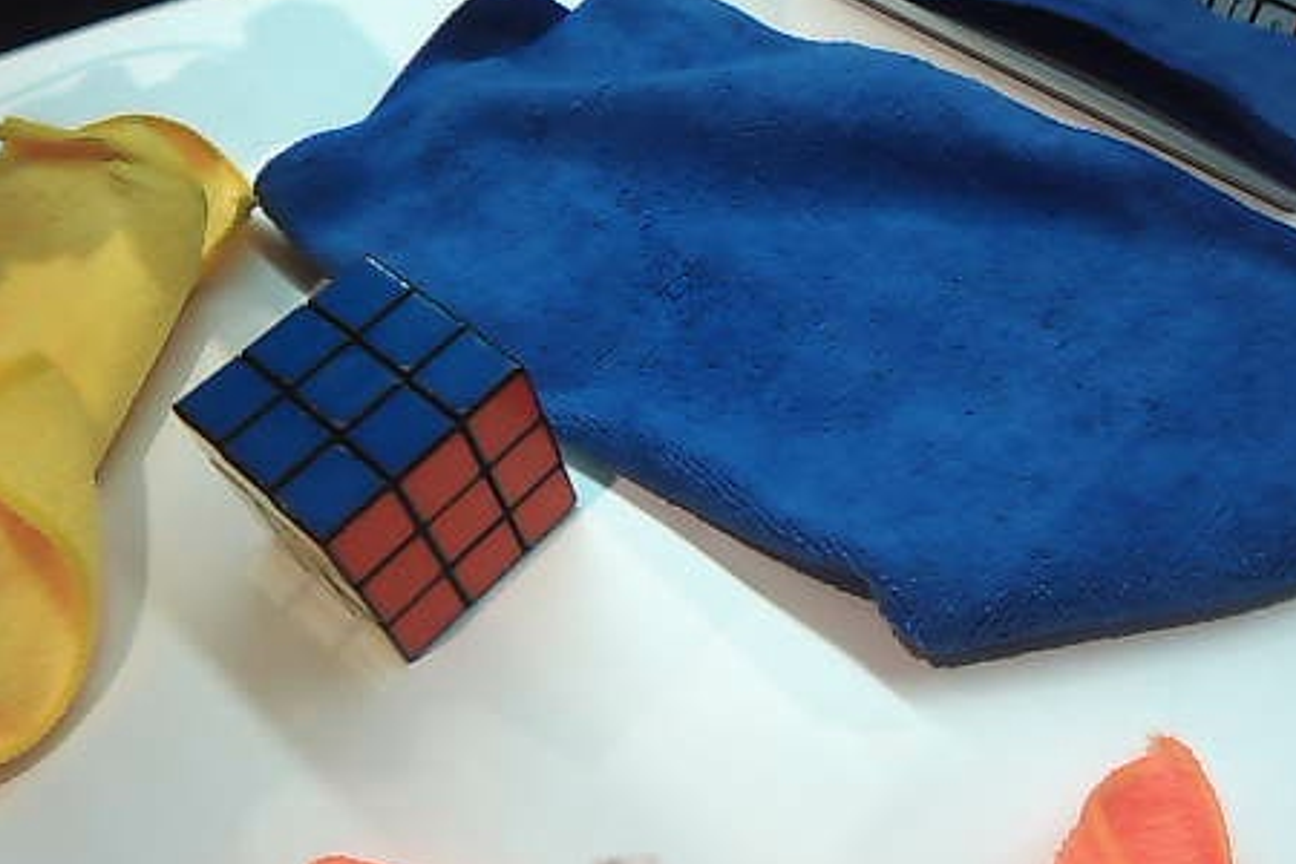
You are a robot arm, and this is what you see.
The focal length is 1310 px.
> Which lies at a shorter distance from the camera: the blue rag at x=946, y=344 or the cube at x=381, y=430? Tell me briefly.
The cube, I think.
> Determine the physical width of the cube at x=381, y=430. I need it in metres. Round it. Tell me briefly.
Best guess: 0.08 metres.
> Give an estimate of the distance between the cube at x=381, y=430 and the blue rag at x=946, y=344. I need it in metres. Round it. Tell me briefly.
0.14 metres
